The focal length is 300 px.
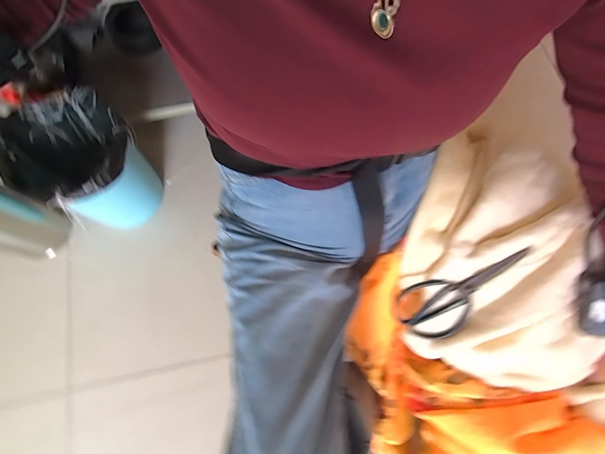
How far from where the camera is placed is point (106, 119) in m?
0.71

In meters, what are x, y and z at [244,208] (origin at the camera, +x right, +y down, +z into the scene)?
(-0.079, -0.025, 0.406)

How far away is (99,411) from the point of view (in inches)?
28.14

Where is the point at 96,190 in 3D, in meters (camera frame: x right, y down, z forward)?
(-0.422, -0.073, 0.613)

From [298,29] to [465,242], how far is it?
1.075 feet

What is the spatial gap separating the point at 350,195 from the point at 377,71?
158 mm

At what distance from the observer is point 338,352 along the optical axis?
1.244ft

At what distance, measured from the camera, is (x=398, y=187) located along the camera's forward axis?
0.37 m

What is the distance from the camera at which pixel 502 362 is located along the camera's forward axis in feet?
1.41

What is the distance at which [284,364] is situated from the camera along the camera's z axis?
347 mm

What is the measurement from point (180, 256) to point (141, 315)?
182 millimetres

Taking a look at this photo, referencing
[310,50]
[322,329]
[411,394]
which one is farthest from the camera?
[411,394]

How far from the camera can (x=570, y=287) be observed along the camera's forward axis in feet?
1.18

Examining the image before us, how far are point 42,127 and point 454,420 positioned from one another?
3.268 ft

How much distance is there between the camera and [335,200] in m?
0.35

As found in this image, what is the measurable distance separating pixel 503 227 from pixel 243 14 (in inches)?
14.67

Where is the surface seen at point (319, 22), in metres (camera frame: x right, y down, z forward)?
(0.010, -0.121, 0.184)

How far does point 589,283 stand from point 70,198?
32.69 inches

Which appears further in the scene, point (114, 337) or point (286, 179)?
point (114, 337)

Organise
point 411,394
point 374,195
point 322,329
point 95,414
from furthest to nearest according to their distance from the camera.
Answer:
point 95,414 > point 411,394 > point 322,329 > point 374,195

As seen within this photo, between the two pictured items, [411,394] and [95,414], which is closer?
[411,394]

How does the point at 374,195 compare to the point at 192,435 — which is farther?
the point at 192,435

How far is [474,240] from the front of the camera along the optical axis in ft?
1.29
